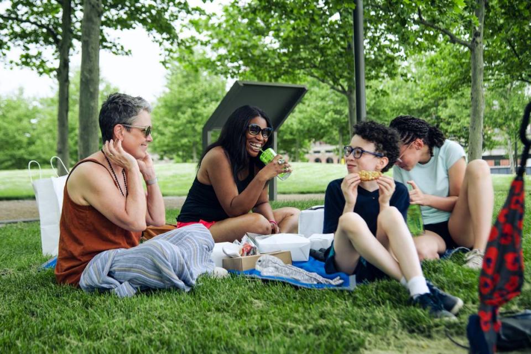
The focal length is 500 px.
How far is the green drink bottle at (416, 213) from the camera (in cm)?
360.5
